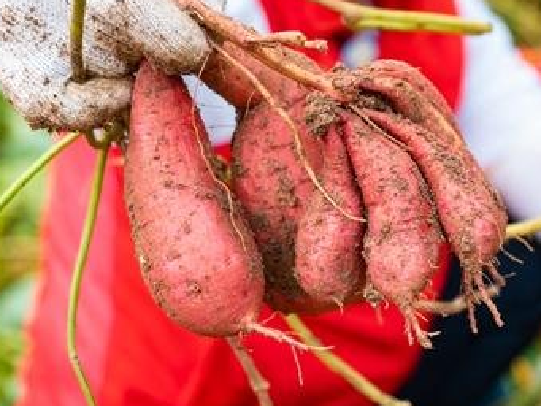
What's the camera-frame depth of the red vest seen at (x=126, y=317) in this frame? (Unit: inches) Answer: 45.2
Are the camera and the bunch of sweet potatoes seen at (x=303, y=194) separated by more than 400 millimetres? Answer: yes
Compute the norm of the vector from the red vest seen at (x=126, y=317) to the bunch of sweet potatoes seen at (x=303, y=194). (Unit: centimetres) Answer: 33.5
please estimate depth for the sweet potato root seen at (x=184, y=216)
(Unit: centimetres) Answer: 84.1
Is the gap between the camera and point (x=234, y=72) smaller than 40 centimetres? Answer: no
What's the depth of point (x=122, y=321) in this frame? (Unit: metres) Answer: 1.147
